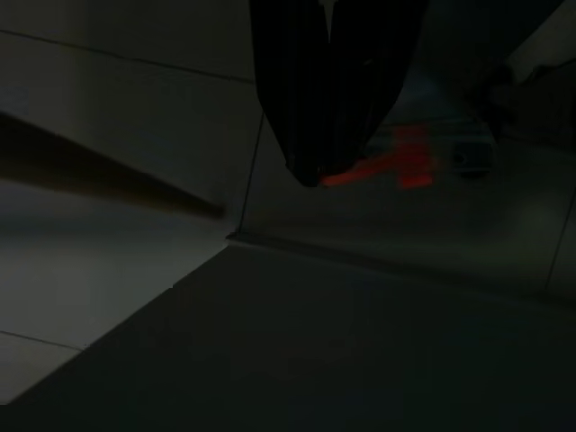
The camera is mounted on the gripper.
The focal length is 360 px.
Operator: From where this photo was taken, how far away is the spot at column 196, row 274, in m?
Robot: 0.430 metres.
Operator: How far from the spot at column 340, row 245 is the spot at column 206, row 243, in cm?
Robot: 26.1 centimetres.
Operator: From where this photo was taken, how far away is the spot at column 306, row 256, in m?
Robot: 0.607 metres.
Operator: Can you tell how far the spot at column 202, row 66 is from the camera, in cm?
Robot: 67.4 centimetres.
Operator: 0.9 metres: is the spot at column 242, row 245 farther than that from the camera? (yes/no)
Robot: No.
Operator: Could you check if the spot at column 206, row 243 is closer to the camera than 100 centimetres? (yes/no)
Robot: Yes.
